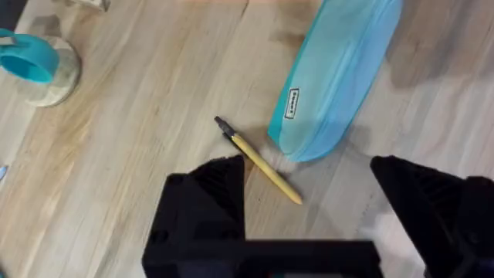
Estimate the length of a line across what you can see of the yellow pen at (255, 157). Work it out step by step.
True span ≈ 14.6 cm
Opposite edges: (215, 117), (301, 203)
Apparent span = √((301 - 215)² + (203 - 117)²) = 122 px
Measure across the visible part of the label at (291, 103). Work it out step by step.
True span ≈ 3.1 cm
Opposite edges: (289, 118), (295, 88)
Apparent span = √((295 - 289)² + (118 - 88)²) = 31 px
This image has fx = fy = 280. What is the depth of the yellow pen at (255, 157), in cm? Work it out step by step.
Distance from the camera = focal length × true span / apparent span = 280 × 14.6 / 122 = 33.5 cm
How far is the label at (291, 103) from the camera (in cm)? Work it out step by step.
Distance from the camera = focal length × true span / apparent span = 280 × 3.1 / 31 = 28.0 cm
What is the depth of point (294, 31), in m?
0.35
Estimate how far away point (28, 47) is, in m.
0.32
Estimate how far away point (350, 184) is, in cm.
32.6
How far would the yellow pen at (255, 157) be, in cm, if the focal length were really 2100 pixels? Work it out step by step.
Distance from the camera = focal length × true span / apparent span = 2100 × 14.6 / 122 = 251.3 cm
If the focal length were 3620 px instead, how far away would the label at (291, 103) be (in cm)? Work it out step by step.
Distance from the camera = focal length × true span / apparent span = 3620 × 3.1 / 31 = 362.0 cm
